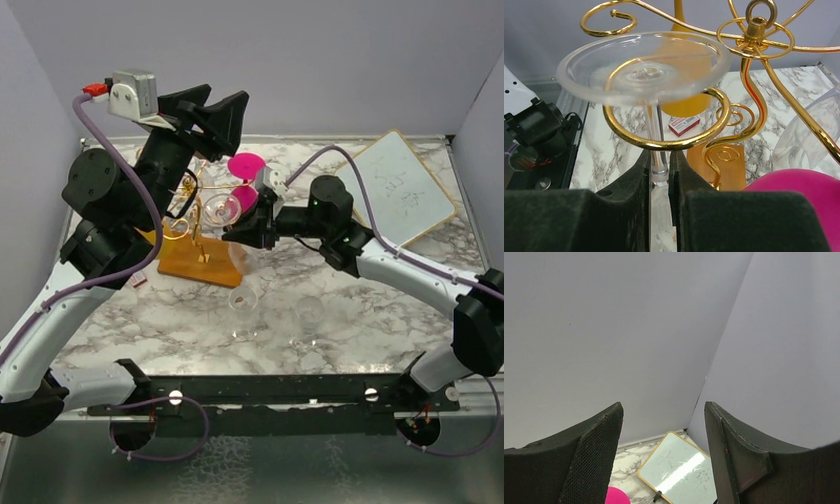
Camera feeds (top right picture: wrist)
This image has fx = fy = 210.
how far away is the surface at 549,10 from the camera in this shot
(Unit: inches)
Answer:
Approximately 19.9 inches.
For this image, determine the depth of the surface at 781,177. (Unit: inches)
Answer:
I'd say 6.4 inches.
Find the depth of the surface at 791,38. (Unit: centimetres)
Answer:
Its depth is about 14.9 centimetres.
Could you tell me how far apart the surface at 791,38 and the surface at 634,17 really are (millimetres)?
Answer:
Estimated: 115 millimetres.
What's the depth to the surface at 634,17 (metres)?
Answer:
0.140 metres from the camera.
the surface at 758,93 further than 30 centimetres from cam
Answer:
no
